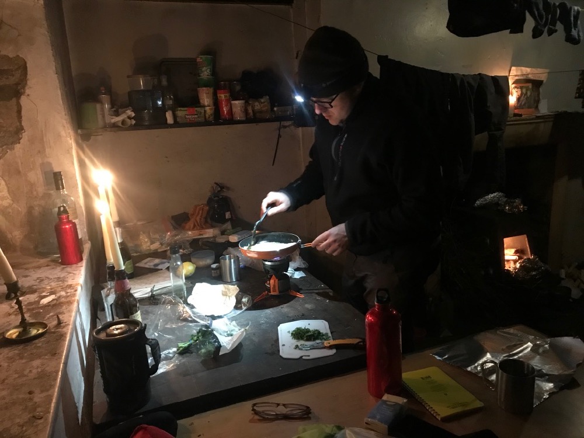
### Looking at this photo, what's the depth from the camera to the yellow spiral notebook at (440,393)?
Approx. 1.366 metres

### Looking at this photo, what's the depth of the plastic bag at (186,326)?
Approx. 1.770 metres

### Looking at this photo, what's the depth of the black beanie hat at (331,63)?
Approx. 1.708 metres

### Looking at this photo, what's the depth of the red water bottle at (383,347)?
Approx. 1.332 metres

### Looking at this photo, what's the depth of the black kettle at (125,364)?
Approx. 1.347 metres

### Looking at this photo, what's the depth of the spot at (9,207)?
Approx. 1.858 metres

